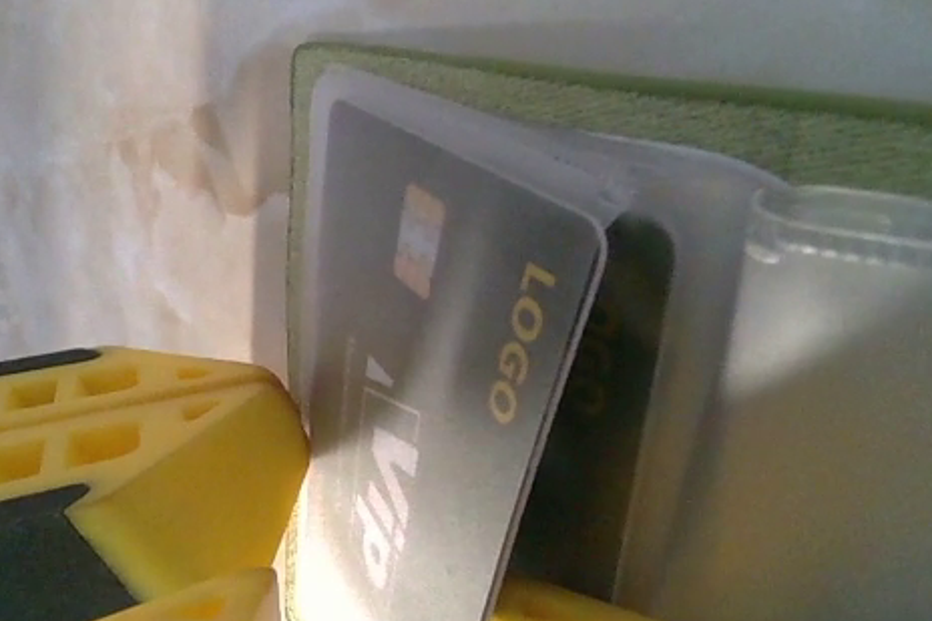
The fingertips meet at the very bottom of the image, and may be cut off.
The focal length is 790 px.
1. You're looking through the wrist camera. How would you move to aim straight at the dark VIP card at (452, 286)?
I'd say 0.009m right and 0.038m up.
2. How far past the fingertips, in the pointing direction, is the dark VIP card at (452, 286)?
0.007m ahead.
